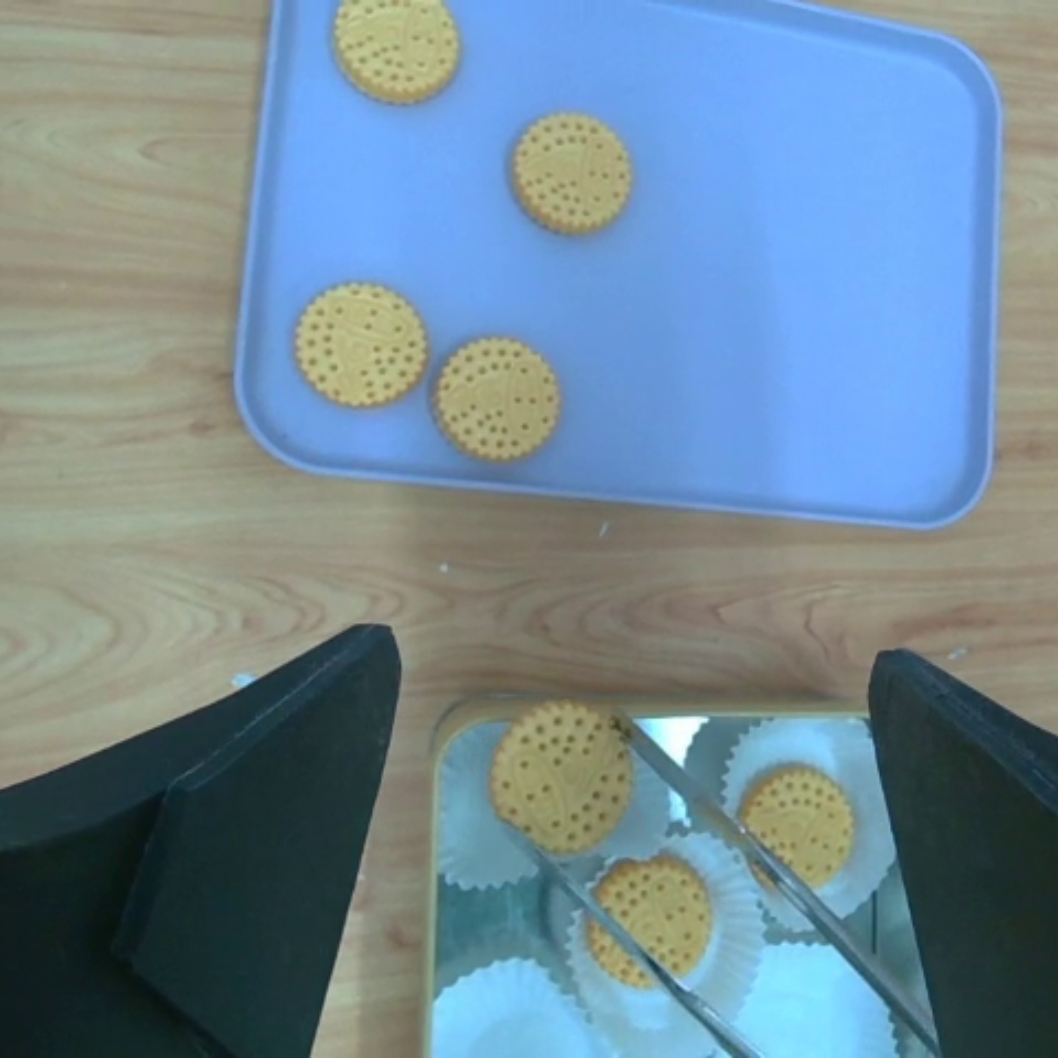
The width across the cookie at x=567, y=155 works out to 4.7cm.
The straight-line distance between the lilac tray at x=763, y=325 and the cookie at x=567, y=155 is 10.5cm.
